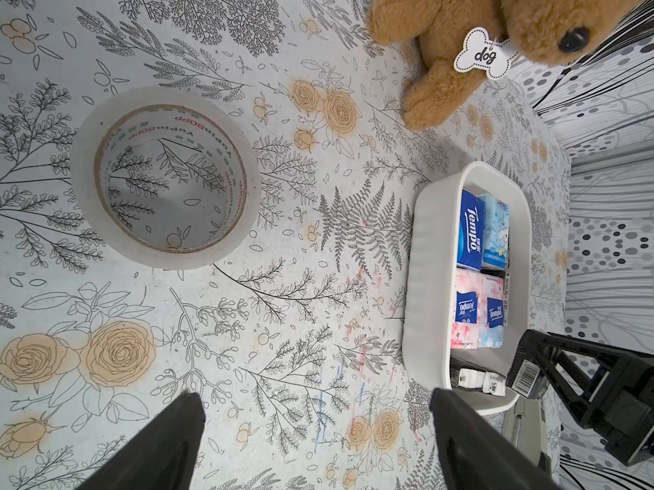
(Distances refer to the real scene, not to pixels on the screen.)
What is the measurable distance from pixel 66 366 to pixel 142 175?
4.64 inches

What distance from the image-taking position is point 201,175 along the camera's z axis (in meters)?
0.20

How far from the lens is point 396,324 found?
31.6 cm

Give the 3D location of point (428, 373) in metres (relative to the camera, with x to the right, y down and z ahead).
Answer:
(0.098, 0.117, 0.276)

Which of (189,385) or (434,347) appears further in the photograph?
(434,347)

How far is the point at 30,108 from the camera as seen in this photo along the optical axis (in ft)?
0.49

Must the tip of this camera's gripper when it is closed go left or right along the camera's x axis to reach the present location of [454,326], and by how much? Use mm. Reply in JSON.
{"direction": "right", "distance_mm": 125}

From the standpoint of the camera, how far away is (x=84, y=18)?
0.17 m

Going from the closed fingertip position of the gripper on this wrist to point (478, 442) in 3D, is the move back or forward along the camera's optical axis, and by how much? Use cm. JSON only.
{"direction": "back", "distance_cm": 2.8}

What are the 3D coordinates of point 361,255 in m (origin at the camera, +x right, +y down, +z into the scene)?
(0.035, 0.010, 0.290)

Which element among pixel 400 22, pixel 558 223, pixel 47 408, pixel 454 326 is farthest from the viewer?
pixel 558 223

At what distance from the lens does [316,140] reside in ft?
0.86

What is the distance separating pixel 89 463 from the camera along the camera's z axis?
158mm

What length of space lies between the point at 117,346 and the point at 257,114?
190 millimetres

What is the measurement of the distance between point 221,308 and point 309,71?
0.712 ft

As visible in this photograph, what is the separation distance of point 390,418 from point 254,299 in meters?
0.20

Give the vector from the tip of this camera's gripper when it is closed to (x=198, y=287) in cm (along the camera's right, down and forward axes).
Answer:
(-8.9, -2.1, 10.3)

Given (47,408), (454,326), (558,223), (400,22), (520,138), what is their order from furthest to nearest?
(558,223) → (520,138) → (400,22) → (454,326) → (47,408)

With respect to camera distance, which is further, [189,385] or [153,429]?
[189,385]

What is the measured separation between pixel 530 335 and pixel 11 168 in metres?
0.43

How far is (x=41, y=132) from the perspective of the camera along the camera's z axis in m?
0.15

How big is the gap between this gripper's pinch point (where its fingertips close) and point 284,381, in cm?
15.5

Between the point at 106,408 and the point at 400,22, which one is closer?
the point at 106,408

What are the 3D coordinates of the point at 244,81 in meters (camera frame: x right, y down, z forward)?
(-0.069, -0.127, 0.225)

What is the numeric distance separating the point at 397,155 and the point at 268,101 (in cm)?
16.3

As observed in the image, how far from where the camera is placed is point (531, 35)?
0.23 meters

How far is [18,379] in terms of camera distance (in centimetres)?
14.2
